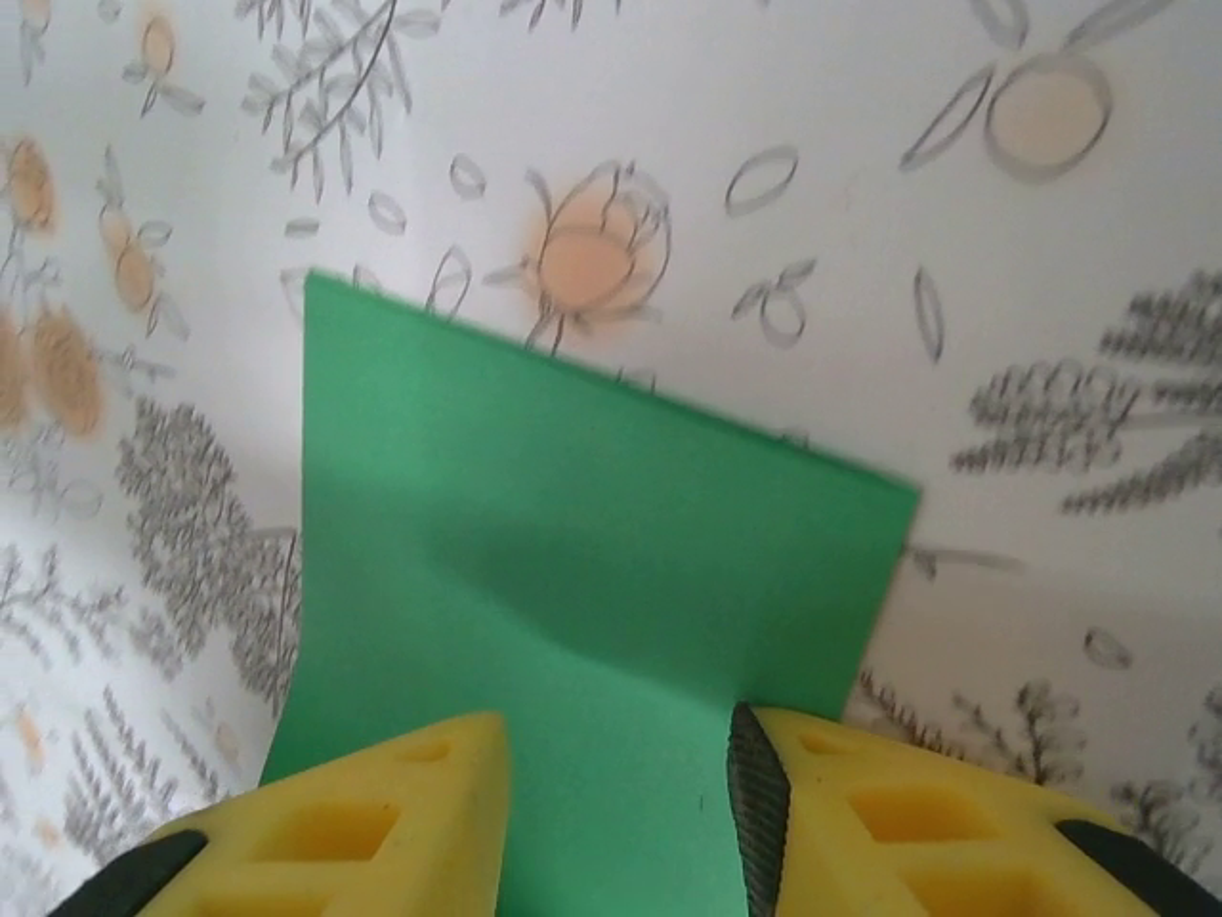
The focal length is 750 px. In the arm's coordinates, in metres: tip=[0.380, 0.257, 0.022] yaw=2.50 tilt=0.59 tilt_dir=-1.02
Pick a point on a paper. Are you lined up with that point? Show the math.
Paper: pixel (575, 537)
Spot straight below the gripper: (659, 708)
Gap right in the picture: about -0.012 m
Gap up in the picture: about 0.023 m
Picture right, in the arm's axes = (cos(yaw), sin(yaw)) = (cos(2.50), sin(2.50)) = (-0.801, 0.598)
Picture up, in the arm's axes = (-sin(yaw), cos(yaw)) = (-0.598, -0.801)
Move = gap right * picture right + gap up * picture up = -0.012 * (-0.801, 0.598) + 0.023 * (-0.598, -0.801) = (-0.004, -0.026) m
New position = tip + move = (0.380, 0.257) + (-0.004, -0.026) = (0.376, 0.231) m
Length of the move = sqrt((-0.004)^2 + (-0.026)^2) = 0.026 m
Lined up (within 0.02 m)? 0.026 >= 0.02, so no
